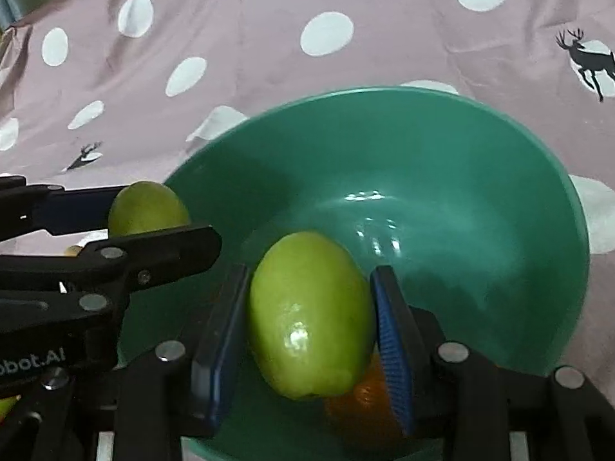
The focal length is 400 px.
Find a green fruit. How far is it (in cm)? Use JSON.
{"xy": [311, 307], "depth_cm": 9.5}
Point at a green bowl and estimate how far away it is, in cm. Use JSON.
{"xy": [433, 185], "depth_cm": 22.9}
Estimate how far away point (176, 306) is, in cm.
18.0
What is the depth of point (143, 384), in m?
0.07
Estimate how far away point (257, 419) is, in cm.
14.2
